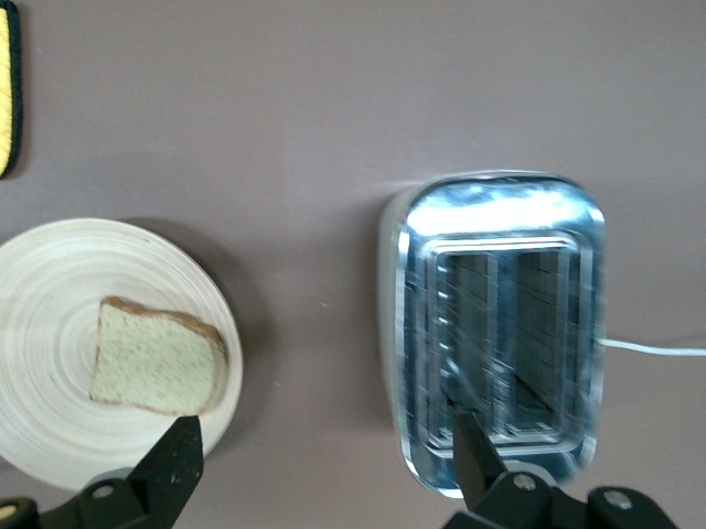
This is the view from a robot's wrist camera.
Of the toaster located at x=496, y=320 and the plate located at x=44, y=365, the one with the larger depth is the plate.
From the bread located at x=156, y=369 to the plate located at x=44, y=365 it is 5.5 inches.
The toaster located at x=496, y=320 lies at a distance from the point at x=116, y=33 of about 18.8 inches.
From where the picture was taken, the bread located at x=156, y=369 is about 18.0 inches away.
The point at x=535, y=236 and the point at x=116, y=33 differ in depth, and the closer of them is the point at x=535, y=236.
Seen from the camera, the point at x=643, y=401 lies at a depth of 20.2 inches.
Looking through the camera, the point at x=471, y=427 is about 5.2 inches away.
